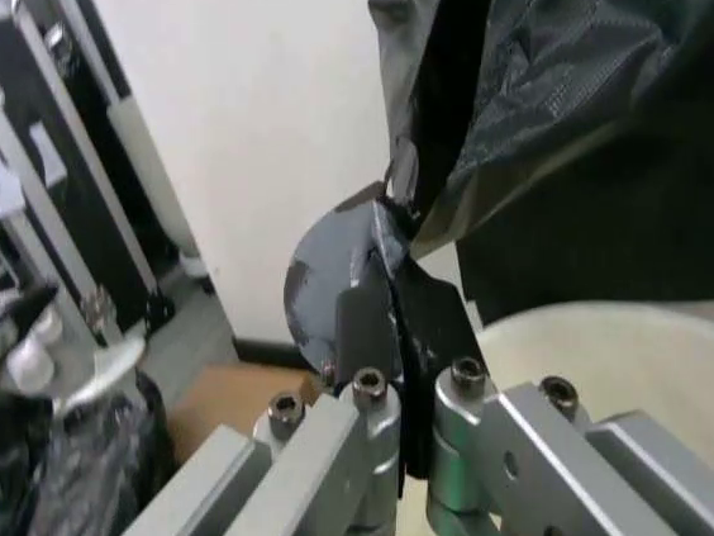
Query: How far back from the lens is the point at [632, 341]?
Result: Close to 29.0cm.
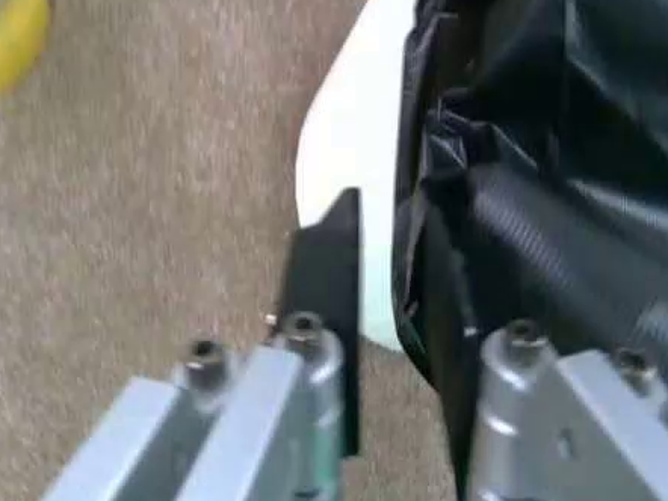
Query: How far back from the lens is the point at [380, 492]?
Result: Close to 39.6cm.
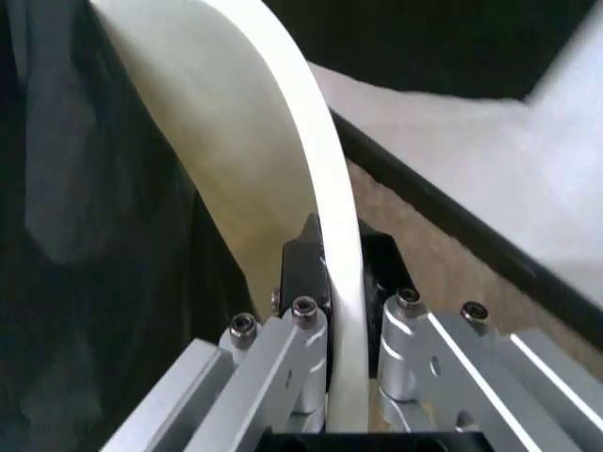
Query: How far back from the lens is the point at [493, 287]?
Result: Close to 35.8cm.
